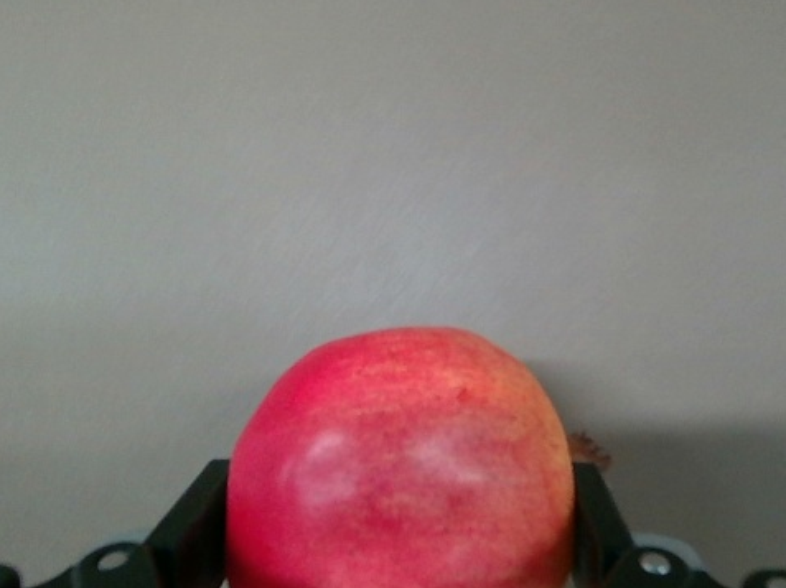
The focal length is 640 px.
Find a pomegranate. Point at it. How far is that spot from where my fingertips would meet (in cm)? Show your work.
Where the fingertips would meet: pixel (408, 485), depth ≈ 16.4 cm
Pomegranate: pixel (401, 485), depth ≈ 12.2 cm
Ahead = object depth - fingertip depth = 12.2 - 16.4 = -4.2 cm
Right of the fingertips ≈ 0.1 cm
Down from the fingertips ≈ -1.5 cm
Distance = √(ahead² + right² + down²) = √((-4.2)² + 0.1² + (-1.5)²) = 4.5 cm
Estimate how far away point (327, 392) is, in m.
0.130
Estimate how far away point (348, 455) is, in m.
0.123
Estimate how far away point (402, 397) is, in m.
0.129
